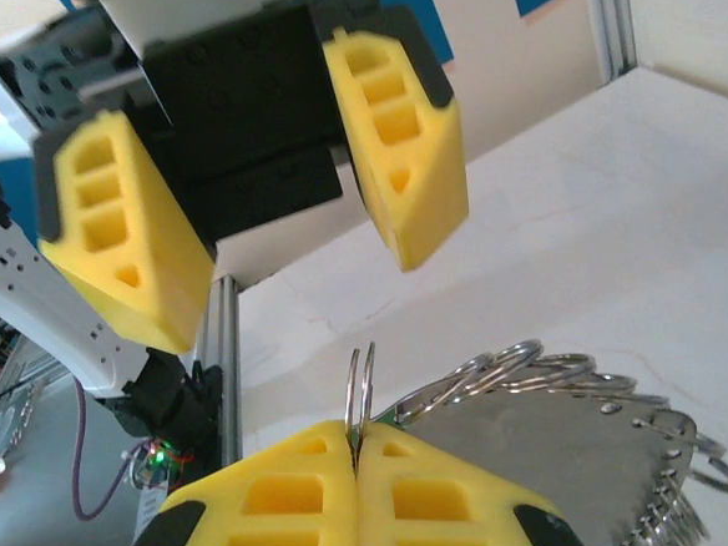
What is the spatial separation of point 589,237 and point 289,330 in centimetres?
39.2

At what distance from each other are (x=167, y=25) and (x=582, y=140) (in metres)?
0.64

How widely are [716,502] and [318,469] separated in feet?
1.26

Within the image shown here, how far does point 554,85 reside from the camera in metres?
0.78

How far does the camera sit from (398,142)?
12.0 cm

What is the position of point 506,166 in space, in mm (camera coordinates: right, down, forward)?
(204, -152, 705)

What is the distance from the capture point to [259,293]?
2.536 feet

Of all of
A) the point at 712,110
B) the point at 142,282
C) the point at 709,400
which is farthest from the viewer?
the point at 712,110

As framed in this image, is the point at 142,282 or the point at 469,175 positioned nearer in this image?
the point at 142,282

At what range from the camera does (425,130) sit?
0.370 feet

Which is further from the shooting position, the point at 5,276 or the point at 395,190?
the point at 5,276

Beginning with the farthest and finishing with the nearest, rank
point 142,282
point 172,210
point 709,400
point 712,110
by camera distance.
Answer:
point 712,110 → point 709,400 → point 172,210 → point 142,282

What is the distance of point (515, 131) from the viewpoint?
81.4 cm

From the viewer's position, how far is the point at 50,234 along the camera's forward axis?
4.38 inches

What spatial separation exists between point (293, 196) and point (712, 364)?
0.39 meters

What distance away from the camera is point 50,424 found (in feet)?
2.61

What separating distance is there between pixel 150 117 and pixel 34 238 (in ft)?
2.05

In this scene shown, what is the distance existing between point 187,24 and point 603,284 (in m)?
0.47

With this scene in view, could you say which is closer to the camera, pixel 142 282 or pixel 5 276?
pixel 142 282

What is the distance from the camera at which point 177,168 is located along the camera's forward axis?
0.16 meters

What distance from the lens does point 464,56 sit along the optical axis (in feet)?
2.38

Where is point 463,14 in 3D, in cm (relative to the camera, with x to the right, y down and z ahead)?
(13.9, -36.4, 68.9)

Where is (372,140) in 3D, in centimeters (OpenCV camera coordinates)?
(0.2, -3.1, 11.3)
